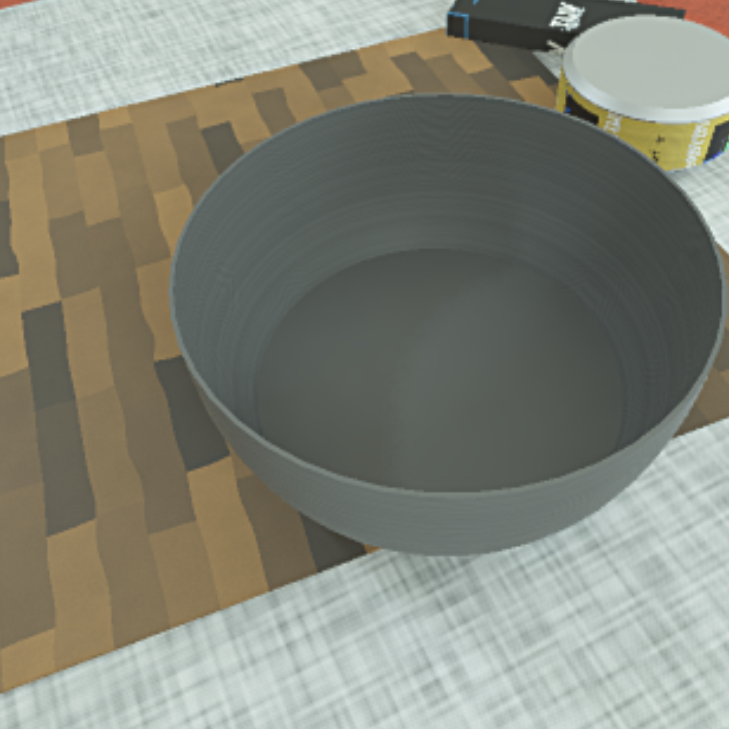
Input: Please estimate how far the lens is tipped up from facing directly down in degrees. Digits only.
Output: 37
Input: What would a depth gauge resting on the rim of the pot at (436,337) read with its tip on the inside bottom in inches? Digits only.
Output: 2.5
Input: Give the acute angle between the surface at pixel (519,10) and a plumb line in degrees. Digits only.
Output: 89
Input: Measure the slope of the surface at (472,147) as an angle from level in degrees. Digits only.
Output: 84
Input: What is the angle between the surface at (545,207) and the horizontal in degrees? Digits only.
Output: 74
